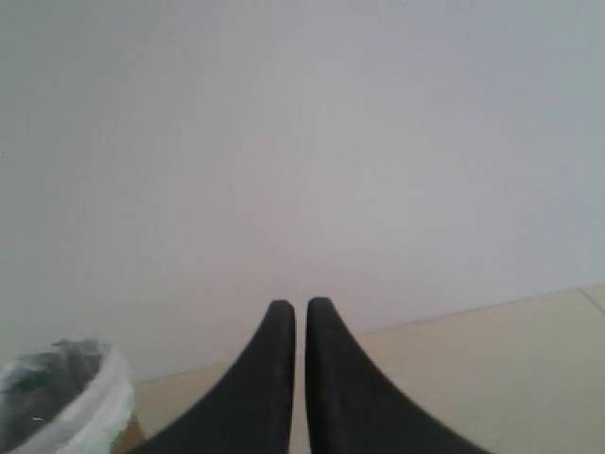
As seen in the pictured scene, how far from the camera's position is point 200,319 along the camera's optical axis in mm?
905

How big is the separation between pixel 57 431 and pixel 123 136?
41.8 cm

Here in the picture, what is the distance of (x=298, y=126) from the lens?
2.389 feet

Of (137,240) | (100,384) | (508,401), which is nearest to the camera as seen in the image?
(100,384)

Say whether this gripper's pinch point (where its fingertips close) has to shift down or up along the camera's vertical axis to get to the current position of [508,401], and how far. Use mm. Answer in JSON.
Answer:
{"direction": "down", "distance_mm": 247}

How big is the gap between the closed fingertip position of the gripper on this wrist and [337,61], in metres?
0.610

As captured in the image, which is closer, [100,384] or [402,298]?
[100,384]

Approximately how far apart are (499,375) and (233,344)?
48.6 cm

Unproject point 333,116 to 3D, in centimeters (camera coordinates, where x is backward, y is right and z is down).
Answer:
(-72.0, 4.9, -14.1)

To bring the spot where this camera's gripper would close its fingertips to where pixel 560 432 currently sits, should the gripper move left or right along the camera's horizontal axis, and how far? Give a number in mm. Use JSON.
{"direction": "right", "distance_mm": 334}

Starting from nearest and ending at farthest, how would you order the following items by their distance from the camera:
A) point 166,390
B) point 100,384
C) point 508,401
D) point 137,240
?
1. point 100,384
2. point 508,401
3. point 137,240
4. point 166,390

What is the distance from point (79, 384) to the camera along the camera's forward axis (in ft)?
2.293

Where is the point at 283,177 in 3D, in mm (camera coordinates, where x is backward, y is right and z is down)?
(-773, -30, -52)

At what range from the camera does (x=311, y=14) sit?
64.4cm

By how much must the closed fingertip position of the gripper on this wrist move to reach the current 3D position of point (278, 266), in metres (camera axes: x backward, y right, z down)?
(-0.730, -0.041, 0.074)

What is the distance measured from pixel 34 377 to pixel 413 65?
71.1cm

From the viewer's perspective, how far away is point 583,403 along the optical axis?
63.6 centimetres

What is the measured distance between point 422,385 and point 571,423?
0.718 feet

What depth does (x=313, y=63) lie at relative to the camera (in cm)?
67.7

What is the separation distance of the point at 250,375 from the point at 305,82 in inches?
25.49

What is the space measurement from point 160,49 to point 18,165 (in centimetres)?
31.2

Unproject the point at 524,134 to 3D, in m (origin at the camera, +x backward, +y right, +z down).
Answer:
(-0.733, 0.348, -0.115)

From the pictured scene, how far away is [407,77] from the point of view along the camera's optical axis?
691 mm

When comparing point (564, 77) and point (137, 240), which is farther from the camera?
point (137, 240)

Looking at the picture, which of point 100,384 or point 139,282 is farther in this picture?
point 139,282

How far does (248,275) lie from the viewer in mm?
860

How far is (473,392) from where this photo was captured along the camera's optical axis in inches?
28.31
